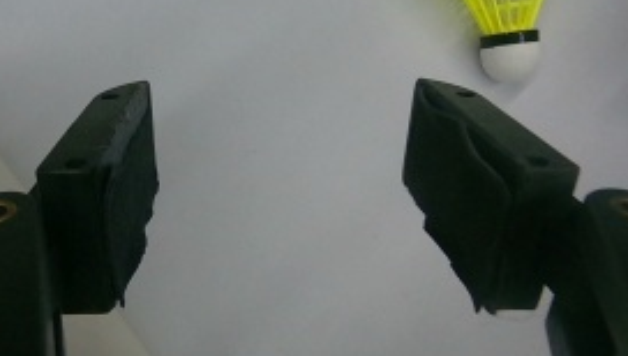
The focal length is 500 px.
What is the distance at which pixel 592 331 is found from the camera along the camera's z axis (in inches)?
2.83

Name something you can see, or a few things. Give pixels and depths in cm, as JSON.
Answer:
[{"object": "white cork", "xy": [509, 63], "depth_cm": 25.2}]

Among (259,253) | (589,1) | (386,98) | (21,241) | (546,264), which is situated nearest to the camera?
(21,241)

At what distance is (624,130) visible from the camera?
0.942ft

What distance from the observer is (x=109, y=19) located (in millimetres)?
232

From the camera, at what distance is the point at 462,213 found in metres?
0.09

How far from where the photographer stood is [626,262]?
68 mm

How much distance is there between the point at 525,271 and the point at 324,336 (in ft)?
0.54

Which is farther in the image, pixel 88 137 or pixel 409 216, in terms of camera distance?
pixel 409 216

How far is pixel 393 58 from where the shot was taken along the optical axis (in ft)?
0.86

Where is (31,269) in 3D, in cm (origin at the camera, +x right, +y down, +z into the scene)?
(-3.5, 1.1, 5.9)

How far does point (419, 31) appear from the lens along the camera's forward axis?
0.27 m

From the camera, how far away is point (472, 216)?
9.0cm

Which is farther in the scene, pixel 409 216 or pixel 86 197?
pixel 409 216

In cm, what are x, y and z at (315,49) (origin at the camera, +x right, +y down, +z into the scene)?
(0.0, -6.5, 25.4)

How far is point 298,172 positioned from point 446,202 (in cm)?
15.0

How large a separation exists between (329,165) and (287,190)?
0.02 m

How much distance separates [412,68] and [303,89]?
59 mm
